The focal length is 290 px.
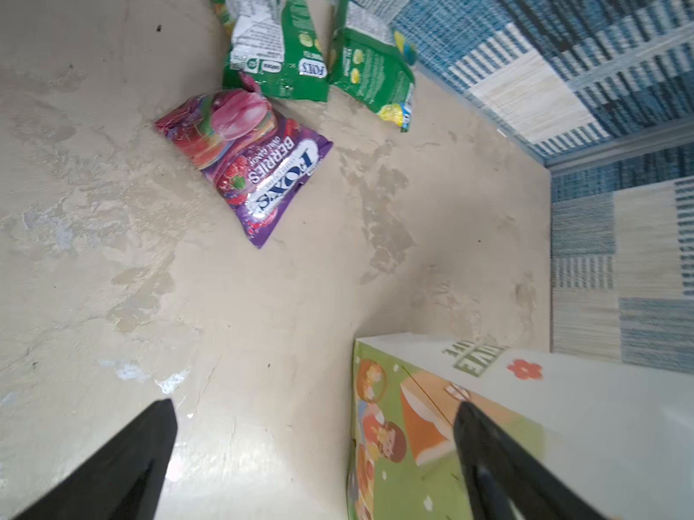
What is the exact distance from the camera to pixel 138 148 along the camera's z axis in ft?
0.80

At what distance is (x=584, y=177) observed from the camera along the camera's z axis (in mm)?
749

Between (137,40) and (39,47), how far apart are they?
7.5cm

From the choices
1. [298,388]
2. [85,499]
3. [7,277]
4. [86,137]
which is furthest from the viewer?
[298,388]

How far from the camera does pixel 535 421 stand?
22.9 centimetres

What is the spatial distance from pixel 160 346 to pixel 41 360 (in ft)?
0.26

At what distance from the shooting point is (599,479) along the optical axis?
197 mm

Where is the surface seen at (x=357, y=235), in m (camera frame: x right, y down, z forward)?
(0.010, -0.031, 0.387)

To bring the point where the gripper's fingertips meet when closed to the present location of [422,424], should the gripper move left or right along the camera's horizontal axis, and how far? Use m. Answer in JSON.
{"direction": "right", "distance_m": 0.076}

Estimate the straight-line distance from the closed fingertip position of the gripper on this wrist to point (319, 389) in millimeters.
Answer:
263

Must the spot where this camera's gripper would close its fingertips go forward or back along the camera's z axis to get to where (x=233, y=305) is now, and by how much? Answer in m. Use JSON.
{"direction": "forward", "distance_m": 0.190}

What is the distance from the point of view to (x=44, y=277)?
0.654 feet

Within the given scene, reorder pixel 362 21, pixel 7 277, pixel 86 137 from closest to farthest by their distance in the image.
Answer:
pixel 7 277, pixel 86 137, pixel 362 21

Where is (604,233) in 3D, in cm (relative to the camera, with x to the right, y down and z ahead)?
(55.1, -5.5, 70.2)

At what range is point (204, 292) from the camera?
0.27 m

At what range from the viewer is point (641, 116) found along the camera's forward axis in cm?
62.6

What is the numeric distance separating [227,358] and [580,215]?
82.1 cm

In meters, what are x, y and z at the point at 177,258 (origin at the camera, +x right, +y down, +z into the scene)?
(-0.160, -0.001, 0.257)

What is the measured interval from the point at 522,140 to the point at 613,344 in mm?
440

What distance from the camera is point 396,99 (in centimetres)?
40.9

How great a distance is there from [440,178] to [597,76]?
0.32 meters

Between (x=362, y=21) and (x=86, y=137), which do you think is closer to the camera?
(x=86, y=137)

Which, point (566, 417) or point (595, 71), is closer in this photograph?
point (566, 417)

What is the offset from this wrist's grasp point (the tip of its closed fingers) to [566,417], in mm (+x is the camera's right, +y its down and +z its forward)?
(166, 56, 135)

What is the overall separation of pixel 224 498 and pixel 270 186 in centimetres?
28.4

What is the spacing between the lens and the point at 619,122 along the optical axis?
0.65 meters

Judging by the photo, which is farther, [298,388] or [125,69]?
[298,388]
